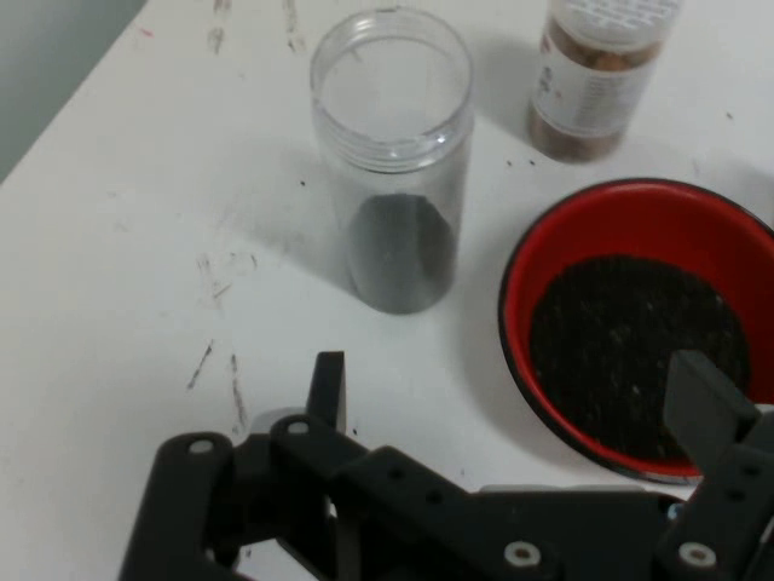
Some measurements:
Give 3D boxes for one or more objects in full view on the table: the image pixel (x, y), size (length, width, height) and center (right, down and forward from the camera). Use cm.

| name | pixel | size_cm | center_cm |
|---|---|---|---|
| clear plastic jar | [393, 115] | [5.8, 5.8, 18.1] | [0.6, -4.3, 34.9] |

